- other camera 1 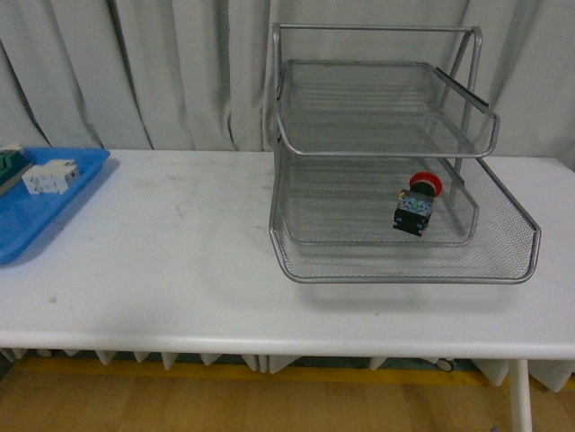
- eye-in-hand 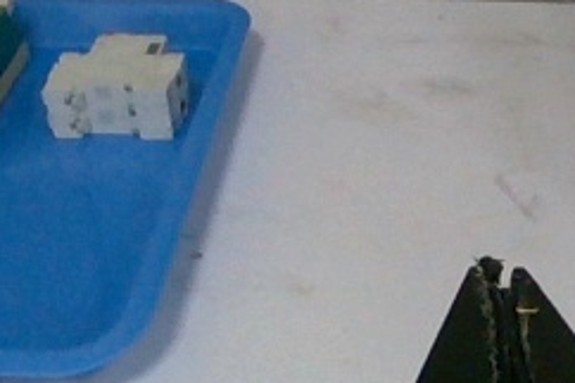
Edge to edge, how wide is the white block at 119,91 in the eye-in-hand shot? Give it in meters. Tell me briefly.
Around 0.081 m across.
